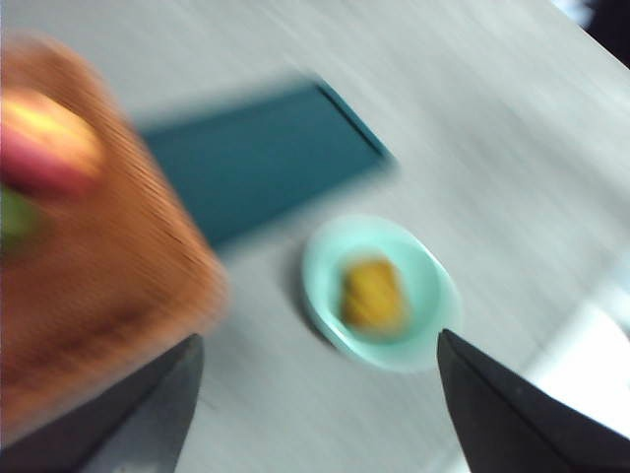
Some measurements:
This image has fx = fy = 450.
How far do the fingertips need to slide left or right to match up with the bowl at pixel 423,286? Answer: 89 millimeters to the right.
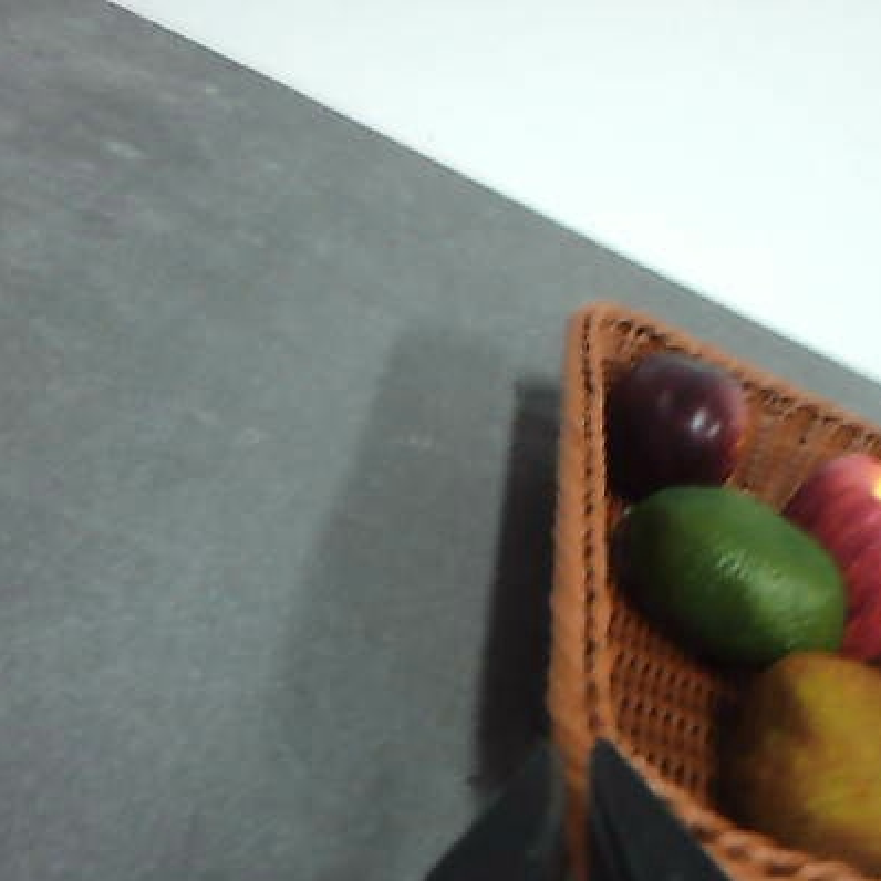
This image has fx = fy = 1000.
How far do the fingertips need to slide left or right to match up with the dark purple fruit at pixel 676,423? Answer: 37 millimeters to the right.
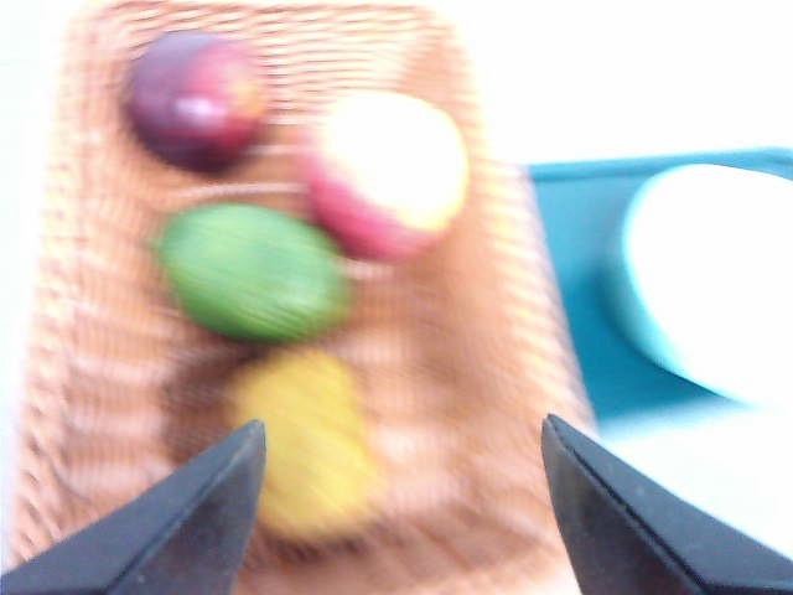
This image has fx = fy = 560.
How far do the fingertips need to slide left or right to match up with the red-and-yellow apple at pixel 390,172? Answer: 7 millimeters to the left.
